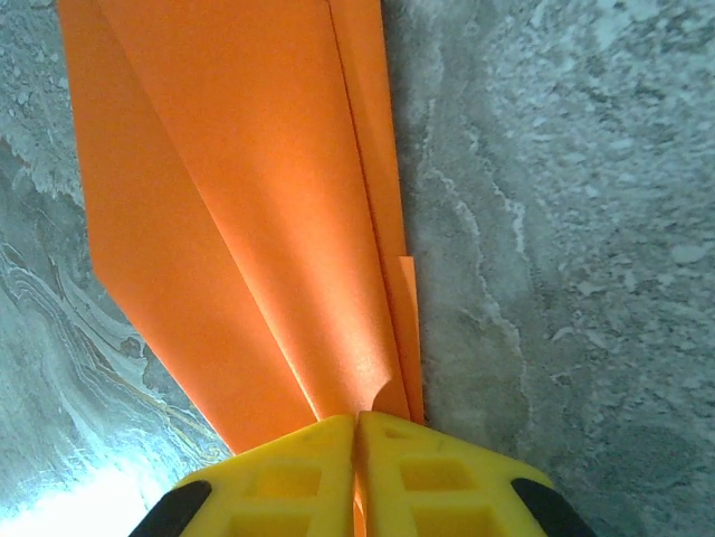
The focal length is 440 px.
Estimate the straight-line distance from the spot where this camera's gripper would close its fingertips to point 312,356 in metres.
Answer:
0.020

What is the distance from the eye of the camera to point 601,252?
67 millimetres

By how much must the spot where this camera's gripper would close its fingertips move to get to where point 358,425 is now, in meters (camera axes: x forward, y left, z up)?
(-0.008, 0.001, 0.005)

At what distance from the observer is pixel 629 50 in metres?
0.061

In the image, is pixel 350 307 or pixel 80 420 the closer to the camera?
pixel 350 307

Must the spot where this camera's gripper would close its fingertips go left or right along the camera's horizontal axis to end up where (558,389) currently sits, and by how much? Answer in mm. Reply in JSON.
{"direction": "right", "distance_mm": 33}

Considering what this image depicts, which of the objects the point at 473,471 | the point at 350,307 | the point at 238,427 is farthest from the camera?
the point at 238,427

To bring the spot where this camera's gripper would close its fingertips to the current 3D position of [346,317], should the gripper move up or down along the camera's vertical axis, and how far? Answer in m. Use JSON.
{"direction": "up", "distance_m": 0.026}

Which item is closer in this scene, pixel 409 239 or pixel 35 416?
pixel 409 239

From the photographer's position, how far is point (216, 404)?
0.374 feet

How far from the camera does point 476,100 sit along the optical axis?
7.1 cm

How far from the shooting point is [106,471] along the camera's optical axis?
0.149m

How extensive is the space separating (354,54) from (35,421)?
0.603 ft

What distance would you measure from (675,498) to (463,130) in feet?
0.222

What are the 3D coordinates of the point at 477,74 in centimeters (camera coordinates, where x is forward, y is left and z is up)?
(7.1, -1.9, 3.2)

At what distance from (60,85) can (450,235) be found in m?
0.121

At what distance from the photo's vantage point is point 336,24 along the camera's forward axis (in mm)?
76

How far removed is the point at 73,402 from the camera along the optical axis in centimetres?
15.2

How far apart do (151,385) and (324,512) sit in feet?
0.301

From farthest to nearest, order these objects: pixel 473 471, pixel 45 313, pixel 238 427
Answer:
pixel 45 313, pixel 238 427, pixel 473 471

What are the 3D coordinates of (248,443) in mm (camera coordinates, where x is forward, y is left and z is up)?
(113, 29, -45)

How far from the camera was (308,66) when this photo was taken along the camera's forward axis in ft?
0.267

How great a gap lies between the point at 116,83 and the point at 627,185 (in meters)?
0.117

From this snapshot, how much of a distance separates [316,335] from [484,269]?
0.038 metres

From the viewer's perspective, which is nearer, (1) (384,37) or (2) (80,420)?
(1) (384,37)

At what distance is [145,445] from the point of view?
0.135 metres

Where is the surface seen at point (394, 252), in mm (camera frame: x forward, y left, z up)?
(81, -7, 3)
